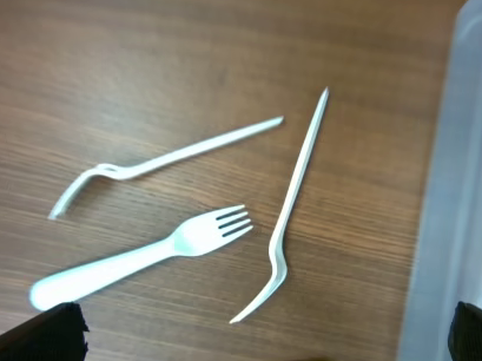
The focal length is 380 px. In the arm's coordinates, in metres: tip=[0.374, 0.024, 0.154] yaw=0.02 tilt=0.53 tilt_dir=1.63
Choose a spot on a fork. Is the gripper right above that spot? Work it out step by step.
Fork: pixel (217, 227)
Where the gripper would land: (274, 253)
Gap right in the image: about -0.039 m
Gap up in the image: about 0.018 m
Image right, in the arm's axes = (cos(yaw), sin(yaw)) = (cos(0.02), sin(0.02)) = (1.000, 0.020)
Image up, in the arm's axes = (-sin(yaw), cos(yaw)) = (-0.020, 1.000)
Move = gap right * image right + gap up * image up = -0.039 * (1.000, 0.020) + 0.018 * (-0.020, 1.000) = (-0.039, 0.017) m
New position = tip + move = (0.374, 0.024) + (-0.039, 0.017) = (0.335, 0.041) m
Length of the move = sqrt((-0.039)^2 + 0.017^2) = 0.043 m
Lined up (within 0.02 m)? 0.043 >= 0.02, so no
